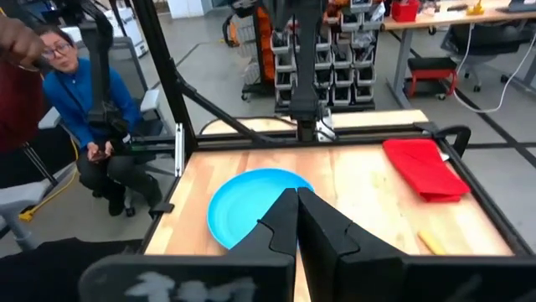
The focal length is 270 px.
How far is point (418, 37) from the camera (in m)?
3.65
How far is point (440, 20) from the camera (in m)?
1.92
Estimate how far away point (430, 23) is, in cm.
191.9
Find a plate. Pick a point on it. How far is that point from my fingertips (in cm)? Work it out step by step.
Where the fingertips would meet: at (295, 198), depth ≈ 10.9 cm
Plate: at (243, 200), depth ≈ 65.4 cm
Ahead = object depth − fingertip depth = 65.4 − 10.9 = 54.5 cm
Right of the fingertips ≈ -7.4 cm
Down from the fingertips ≈ 9.9 cm
Total distance = √(ahead² + right² + down²) = √(54.5² + (-7.4)² + 9.9²) = 55.9 cm
